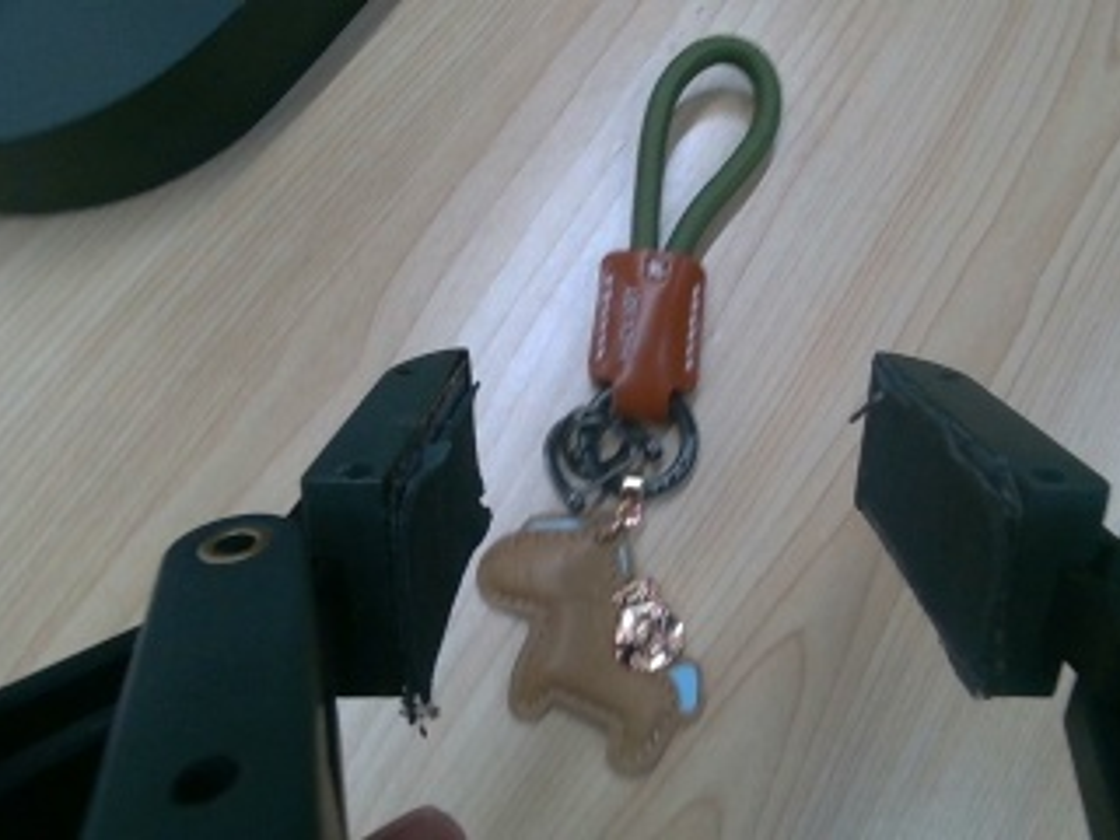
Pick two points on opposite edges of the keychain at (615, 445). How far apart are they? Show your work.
Physical span ≈ 15.4 cm
Edges: (580, 713), (664, 74)
Span in pixels = sqrt((664 - 580)^2 + (713 - 74)^2) = 644 px
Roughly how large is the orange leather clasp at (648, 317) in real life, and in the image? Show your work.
Physical span ≈ 4.0 cm
Edges: (638, 421), (655, 254)
Span in pixels = sqrt((655 - 638)^2 + (421 - 254)^2) = 168 px
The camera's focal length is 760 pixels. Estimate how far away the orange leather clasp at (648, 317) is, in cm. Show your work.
Depth = focal length * physical span / span in pixels = 760 * 4.0 / 168 = 18.1 cm
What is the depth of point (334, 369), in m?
0.18
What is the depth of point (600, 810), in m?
0.16
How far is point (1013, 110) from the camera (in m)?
0.20
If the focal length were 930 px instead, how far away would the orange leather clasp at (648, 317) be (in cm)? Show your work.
Depth = focal length * physical span / span in pixels = 930 * 4.0 / 168 = 22.1 cm
